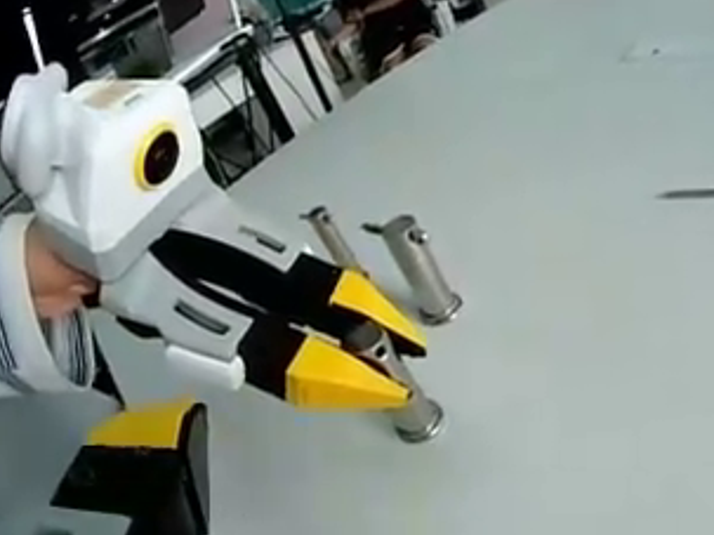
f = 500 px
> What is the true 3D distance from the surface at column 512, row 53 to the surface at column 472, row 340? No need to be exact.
about 20 inches
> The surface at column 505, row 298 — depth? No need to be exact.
about 11 inches
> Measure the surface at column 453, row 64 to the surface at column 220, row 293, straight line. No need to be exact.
about 24 inches
